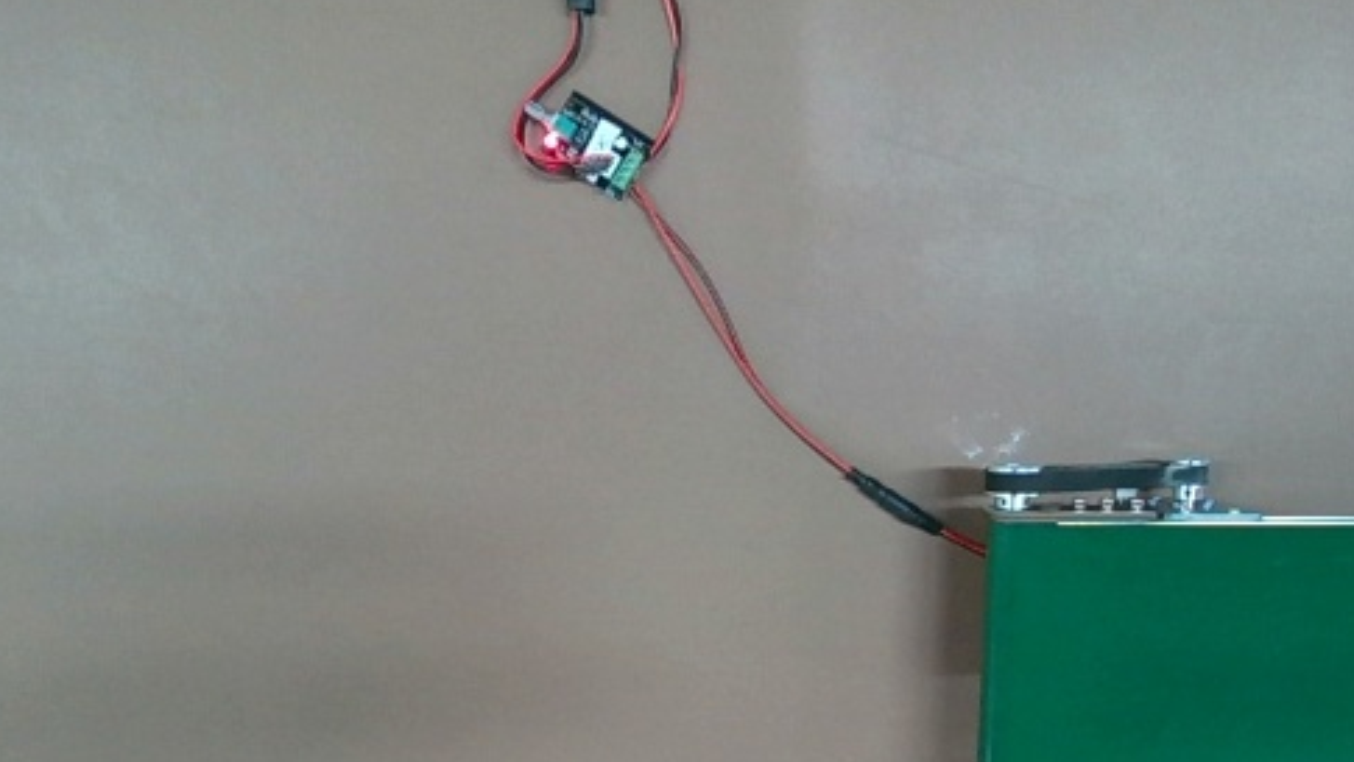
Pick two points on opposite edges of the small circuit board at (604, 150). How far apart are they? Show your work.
True span ≈ 5.2 cm
Endpoints: (552, 116), (638, 173)
Span in pixels = sqrt((638 - 552)^2 + (173 - 116)^2) = 103 px
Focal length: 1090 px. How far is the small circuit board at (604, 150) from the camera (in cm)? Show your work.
Distance = focal length * true span / span in pixels = 1090 * 5.2 / 103 = 55.0 cm
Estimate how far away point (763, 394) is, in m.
0.586
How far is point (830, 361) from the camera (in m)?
0.583
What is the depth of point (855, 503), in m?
0.598
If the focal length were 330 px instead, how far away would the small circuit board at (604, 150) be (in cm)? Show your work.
Distance = focal length * true span / span in pixels = 330 * 5.2 / 103 = 16.7 cm
